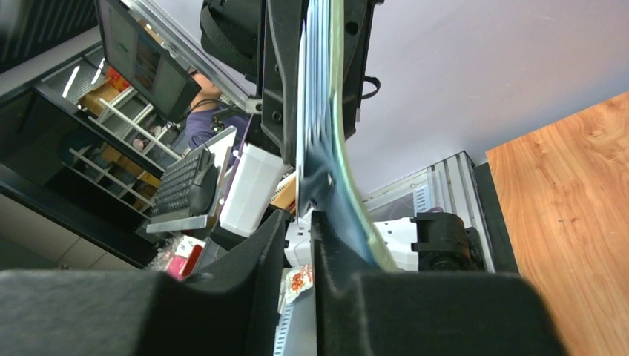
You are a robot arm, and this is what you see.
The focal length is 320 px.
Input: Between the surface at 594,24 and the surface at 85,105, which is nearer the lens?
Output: the surface at 594,24
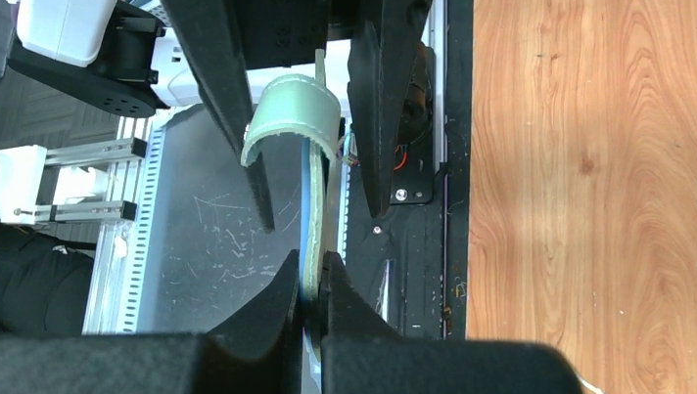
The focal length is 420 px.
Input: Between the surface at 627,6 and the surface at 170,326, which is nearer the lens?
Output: the surface at 627,6
